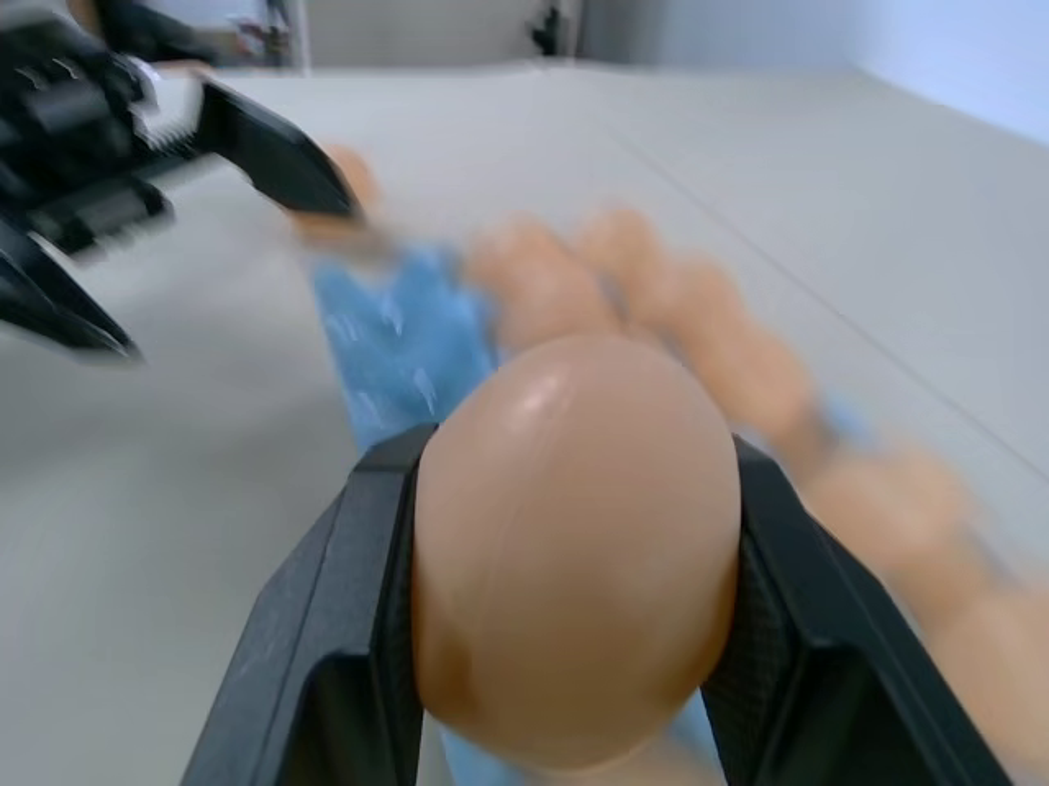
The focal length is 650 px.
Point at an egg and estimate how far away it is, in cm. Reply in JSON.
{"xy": [574, 572], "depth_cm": 6.0}
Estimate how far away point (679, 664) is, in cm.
6.4
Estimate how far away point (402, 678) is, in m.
0.062
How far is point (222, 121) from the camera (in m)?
0.226
